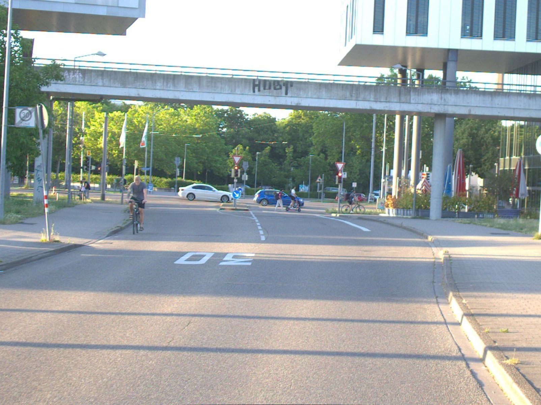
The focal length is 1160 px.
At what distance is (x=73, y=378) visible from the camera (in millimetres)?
9369

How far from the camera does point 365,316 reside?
1430 cm

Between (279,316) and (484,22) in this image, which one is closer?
(279,316)

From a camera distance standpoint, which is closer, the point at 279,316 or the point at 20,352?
the point at 20,352

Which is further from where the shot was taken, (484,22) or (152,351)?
(484,22)

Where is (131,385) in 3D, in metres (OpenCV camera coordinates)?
(-1.10, 1.44, 9.16)

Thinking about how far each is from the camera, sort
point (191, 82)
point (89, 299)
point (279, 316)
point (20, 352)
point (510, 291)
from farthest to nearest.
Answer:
point (191, 82) > point (510, 291) > point (89, 299) > point (279, 316) > point (20, 352)

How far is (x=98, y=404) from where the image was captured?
8334 mm

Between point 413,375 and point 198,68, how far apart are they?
50595mm

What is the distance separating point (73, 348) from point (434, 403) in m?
3.99

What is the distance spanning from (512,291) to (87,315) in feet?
21.2

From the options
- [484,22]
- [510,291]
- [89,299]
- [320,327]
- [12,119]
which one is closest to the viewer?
[320,327]

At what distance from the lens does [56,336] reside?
1190 centimetres

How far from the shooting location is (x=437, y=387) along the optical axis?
30.1 ft

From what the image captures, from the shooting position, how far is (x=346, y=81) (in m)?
62.6

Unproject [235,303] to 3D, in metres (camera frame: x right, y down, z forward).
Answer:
(-0.48, 1.35, 15.60)

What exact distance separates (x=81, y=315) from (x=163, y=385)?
16.3ft

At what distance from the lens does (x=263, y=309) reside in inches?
584

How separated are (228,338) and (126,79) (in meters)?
48.2

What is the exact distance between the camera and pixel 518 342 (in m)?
11.2

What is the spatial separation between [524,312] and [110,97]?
48.2m

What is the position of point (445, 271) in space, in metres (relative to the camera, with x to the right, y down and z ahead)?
(3.39, 1.33, 22.39)

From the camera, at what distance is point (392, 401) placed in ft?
28.0
